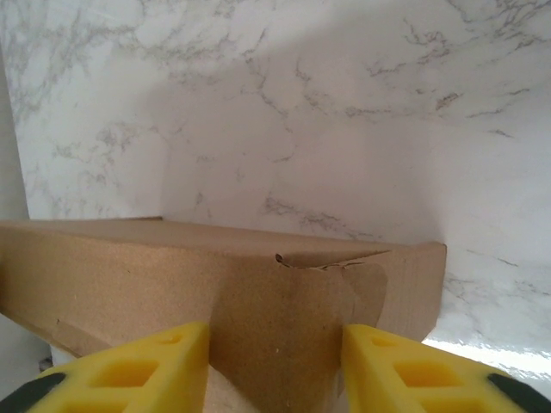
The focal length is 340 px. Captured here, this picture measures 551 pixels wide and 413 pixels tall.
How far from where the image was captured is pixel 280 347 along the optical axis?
3.28 inches

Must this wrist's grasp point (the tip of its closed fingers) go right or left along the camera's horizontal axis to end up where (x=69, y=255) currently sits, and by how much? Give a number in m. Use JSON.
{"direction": "left", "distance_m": 0.095}

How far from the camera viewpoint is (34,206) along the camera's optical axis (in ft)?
1.917

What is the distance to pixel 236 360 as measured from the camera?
0.303ft

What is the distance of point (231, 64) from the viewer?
28.5 centimetres

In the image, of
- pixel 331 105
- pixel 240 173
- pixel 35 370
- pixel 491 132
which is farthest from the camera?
pixel 35 370

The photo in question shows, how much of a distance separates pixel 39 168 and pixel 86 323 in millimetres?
525

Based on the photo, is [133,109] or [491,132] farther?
[133,109]

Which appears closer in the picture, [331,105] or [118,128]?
[331,105]

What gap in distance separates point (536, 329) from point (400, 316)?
9.7 cm

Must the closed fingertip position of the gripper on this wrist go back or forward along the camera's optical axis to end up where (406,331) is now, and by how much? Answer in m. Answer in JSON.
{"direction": "forward", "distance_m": 0.062}

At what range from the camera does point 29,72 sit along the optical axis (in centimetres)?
53.3

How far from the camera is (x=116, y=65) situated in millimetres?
387

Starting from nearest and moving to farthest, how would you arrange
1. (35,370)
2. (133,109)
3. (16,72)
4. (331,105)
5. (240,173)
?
(331,105), (240,173), (133,109), (16,72), (35,370)

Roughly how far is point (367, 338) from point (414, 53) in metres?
0.183

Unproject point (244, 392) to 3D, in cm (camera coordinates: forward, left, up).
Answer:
(9.1, 0.8, -4.9)

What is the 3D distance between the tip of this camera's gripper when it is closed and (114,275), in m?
0.074

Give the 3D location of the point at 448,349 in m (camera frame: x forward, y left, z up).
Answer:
(0.207, -0.107, -0.087)

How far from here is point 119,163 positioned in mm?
406

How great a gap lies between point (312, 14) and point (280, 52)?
3.4 cm

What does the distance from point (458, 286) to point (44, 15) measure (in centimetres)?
61.3

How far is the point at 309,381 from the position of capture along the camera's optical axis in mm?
85

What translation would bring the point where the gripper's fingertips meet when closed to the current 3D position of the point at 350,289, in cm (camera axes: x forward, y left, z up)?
(0.3, -2.1, 1.3)

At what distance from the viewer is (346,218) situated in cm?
23.9

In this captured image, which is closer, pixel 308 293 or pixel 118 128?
pixel 308 293

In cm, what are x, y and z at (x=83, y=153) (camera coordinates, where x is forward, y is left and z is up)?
(45.7, 26.0, 7.6)

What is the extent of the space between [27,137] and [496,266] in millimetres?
684
